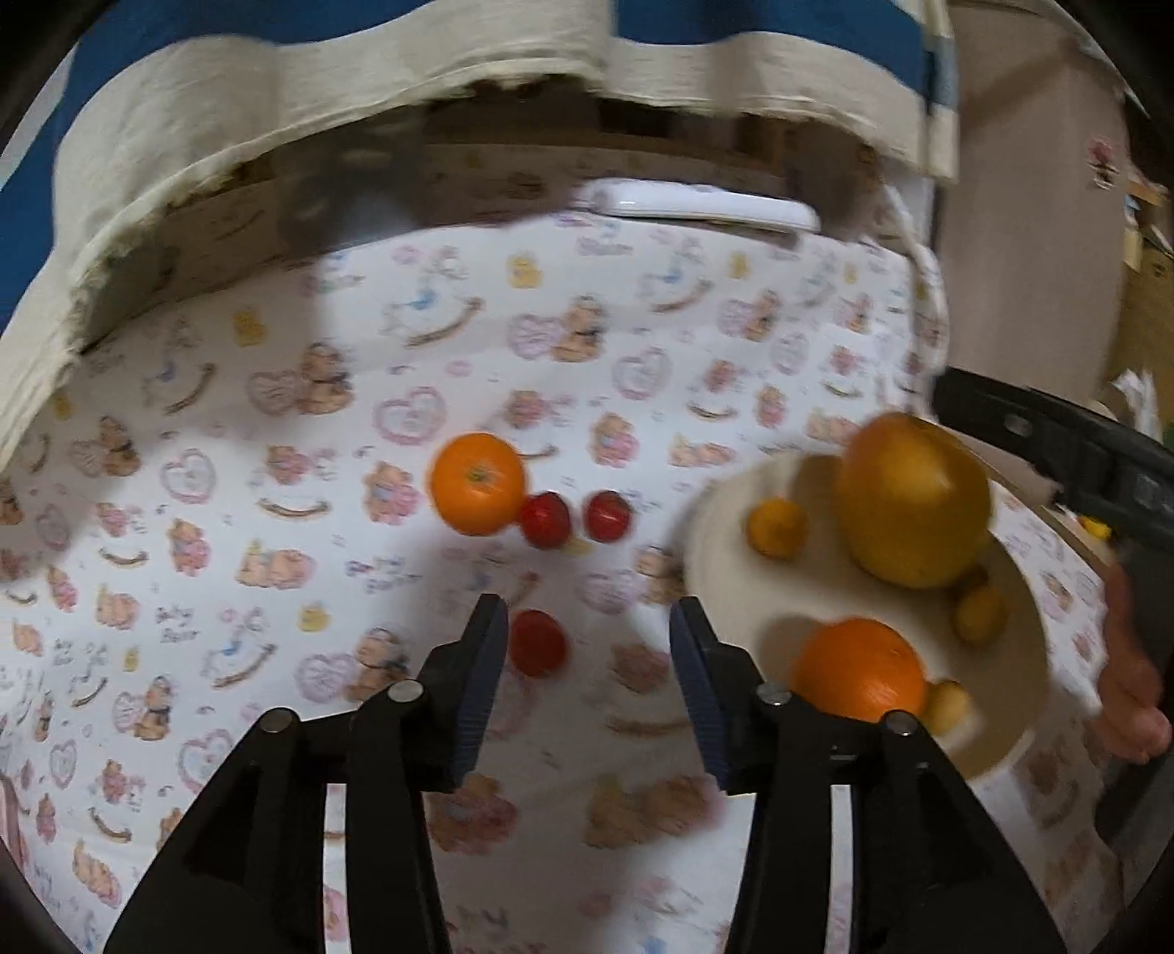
Prompt: Estimate the smooth red fruit at [544, 518]'s real width, not how big it looks in the image.
Response: approx. 0.9 in

Prompt: In the real world, how wide is the small red fruit at [605, 511]?
Response: approx. 0.9 in

Prompt: what depth is the plate at [760, 604] at
Response: approx. 7.1 in

Prompt: How far apart are the plate at [760, 604] and the smooth red fruit at [544, 518] in real space, point to point?
Response: approx. 4.1 in

